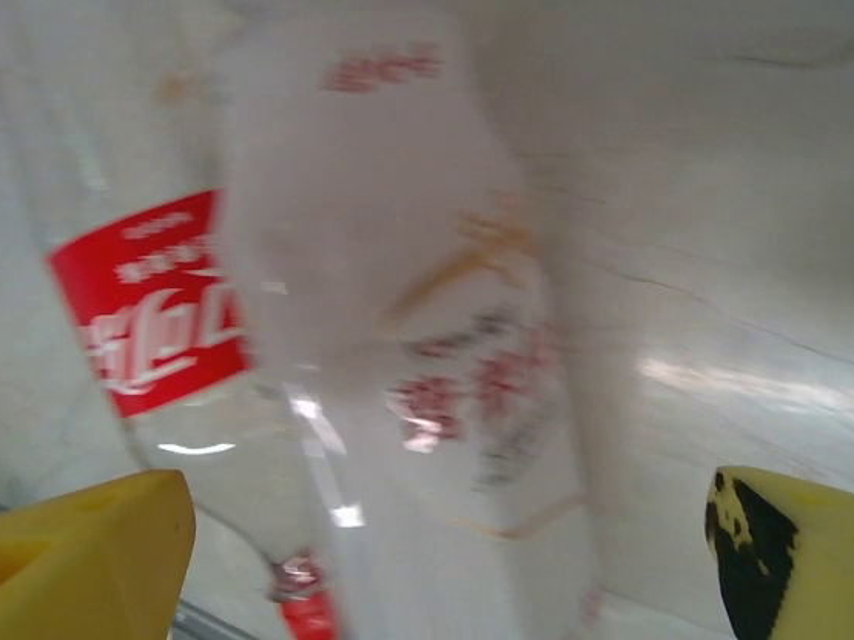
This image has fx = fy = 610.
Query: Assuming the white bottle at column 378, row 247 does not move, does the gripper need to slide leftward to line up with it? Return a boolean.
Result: true
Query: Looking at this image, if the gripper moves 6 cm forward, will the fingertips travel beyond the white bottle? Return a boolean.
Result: true
